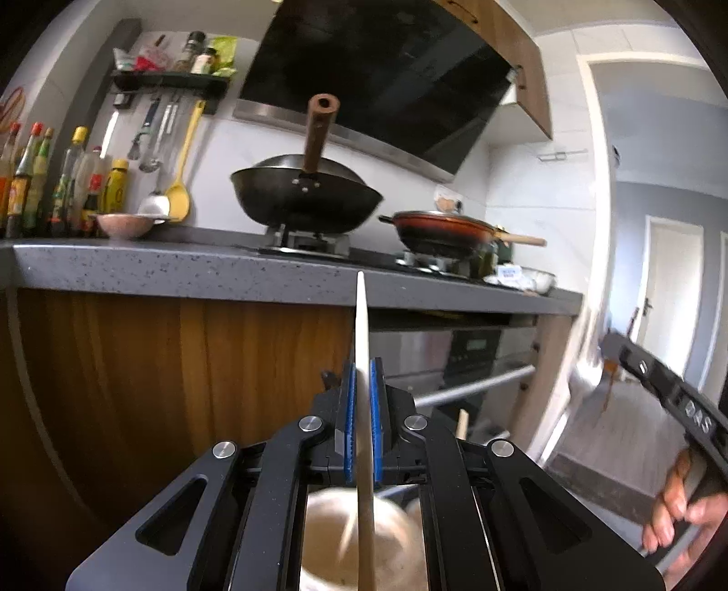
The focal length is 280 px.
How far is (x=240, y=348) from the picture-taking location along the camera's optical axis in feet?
0.972

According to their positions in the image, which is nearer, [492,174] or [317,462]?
[317,462]

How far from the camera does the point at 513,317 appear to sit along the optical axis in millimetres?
732

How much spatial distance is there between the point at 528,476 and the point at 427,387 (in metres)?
0.447

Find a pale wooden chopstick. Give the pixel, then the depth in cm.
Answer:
(363, 328), 14.5 cm

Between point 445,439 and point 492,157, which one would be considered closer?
point 445,439

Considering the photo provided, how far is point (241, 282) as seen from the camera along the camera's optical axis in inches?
10.15

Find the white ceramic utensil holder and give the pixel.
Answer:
(328, 541)

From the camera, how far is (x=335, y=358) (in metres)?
0.366

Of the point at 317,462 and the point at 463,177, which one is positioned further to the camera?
the point at 463,177

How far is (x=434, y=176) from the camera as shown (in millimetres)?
1051

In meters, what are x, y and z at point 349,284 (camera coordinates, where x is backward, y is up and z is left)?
(-0.321, 0.018, 0.017)

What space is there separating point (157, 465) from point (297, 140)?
924 mm

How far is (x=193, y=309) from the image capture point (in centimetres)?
26.0

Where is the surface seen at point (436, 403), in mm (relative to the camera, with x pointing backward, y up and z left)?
(-433, -170, -120)

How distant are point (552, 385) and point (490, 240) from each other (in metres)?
0.685

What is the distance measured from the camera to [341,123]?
0.778 meters

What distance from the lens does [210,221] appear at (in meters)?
0.715

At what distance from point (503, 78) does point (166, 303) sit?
49.88 inches
